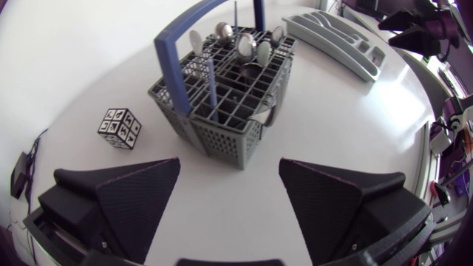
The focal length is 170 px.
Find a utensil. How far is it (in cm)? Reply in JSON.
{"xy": [245, 43], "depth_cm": 20.1}
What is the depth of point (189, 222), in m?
0.214
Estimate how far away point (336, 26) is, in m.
0.520
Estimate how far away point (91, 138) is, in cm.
31.9
